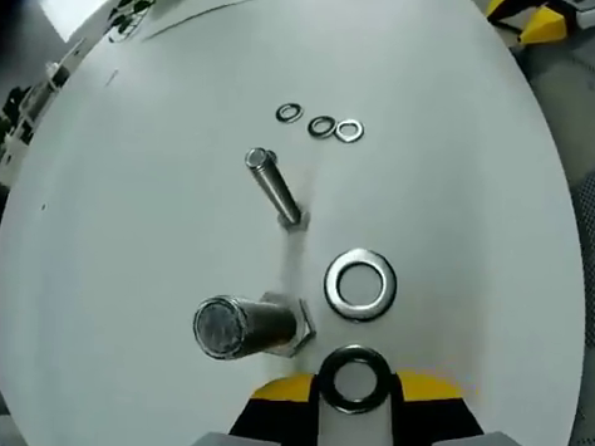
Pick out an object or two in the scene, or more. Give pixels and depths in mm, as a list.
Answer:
- thin bolt [274,187]: 108 mm
- bright washer [360,285]: 129 mm
- large threaded stud [241,327]: 69 mm
- dark washer [354,380]: 113 mm
- white table [461,204]: 132 mm

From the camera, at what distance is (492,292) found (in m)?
0.111

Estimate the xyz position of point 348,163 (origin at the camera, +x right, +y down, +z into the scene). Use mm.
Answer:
(30, -36, 156)

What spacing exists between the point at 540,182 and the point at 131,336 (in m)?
0.306

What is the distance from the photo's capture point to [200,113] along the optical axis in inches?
8.10

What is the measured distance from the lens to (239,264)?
14.8 cm

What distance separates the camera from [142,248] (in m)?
0.171

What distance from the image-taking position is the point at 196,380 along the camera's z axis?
0.429 feet

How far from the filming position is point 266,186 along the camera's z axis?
0.347ft

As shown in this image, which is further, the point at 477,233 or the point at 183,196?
the point at 183,196

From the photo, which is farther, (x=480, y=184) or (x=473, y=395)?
(x=480, y=184)

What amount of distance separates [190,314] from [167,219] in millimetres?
69

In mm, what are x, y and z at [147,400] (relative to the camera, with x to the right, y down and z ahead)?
(-113, 113, 132)

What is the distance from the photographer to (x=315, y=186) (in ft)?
0.507

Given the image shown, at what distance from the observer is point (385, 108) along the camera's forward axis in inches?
6.55

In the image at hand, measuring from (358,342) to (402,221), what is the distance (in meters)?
0.068

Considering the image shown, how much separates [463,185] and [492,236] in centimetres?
3.6

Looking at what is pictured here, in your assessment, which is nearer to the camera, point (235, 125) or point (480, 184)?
point (480, 184)
